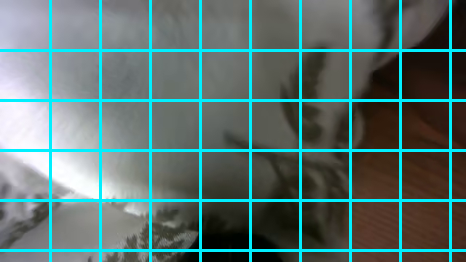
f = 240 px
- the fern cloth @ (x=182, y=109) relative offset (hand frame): Left by 2 cm, up by 3 cm and forward by 3 cm
